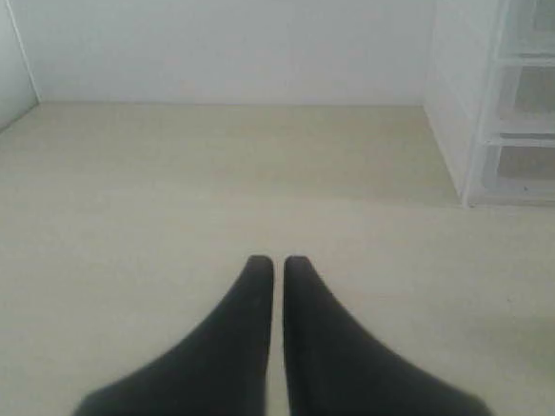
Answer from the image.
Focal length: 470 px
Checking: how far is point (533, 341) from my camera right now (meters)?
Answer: It's roughly 0.322 metres from the lens.
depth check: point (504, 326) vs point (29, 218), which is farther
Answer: Point (29, 218), I'd say.
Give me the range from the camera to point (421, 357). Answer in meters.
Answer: Around 0.315 metres.
